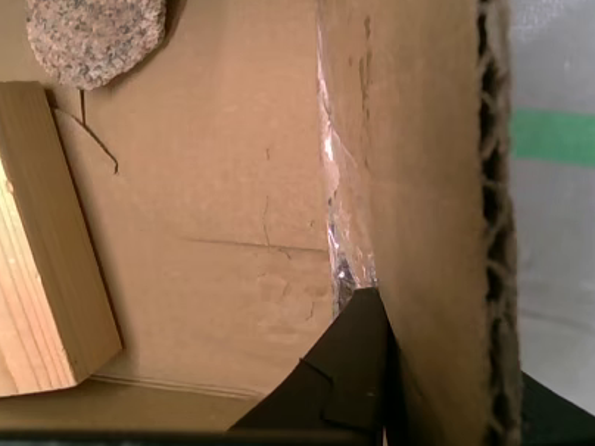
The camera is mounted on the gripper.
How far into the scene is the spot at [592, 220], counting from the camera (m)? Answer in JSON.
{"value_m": 0.196}

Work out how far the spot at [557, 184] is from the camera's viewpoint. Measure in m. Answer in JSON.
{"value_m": 0.198}

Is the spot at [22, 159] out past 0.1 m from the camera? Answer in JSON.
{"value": true}

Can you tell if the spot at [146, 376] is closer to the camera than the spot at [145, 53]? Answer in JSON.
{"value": false}

